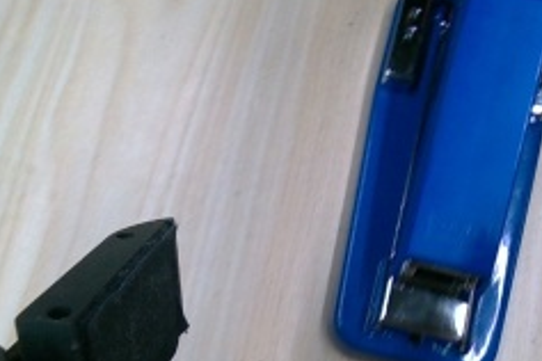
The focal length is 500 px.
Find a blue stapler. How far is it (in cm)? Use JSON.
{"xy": [460, 103], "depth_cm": 12.2}
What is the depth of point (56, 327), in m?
0.065
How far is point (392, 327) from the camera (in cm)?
13.7
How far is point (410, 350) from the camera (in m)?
0.140
